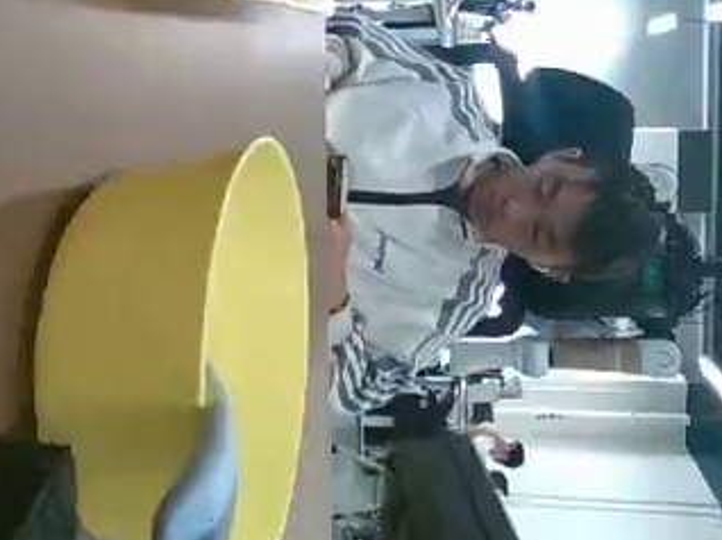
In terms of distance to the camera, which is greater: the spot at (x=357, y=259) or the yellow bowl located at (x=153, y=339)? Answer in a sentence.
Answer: Between the spot at (x=357, y=259) and the yellow bowl located at (x=153, y=339), the more distant from the lens is the spot at (x=357, y=259).
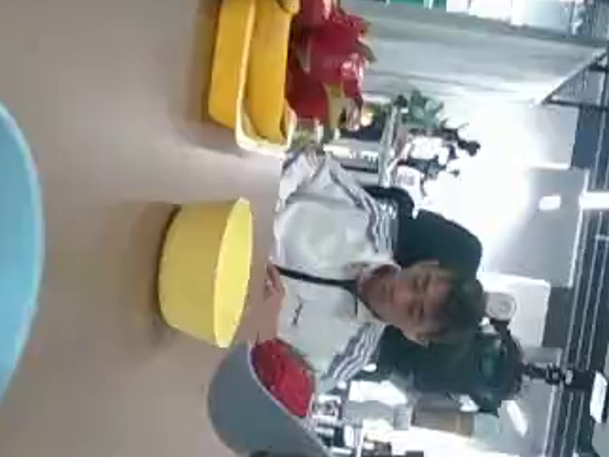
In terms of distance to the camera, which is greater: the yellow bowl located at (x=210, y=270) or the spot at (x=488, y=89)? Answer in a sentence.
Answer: Between the yellow bowl located at (x=210, y=270) and the spot at (x=488, y=89), the more distant from the lens is the spot at (x=488, y=89).
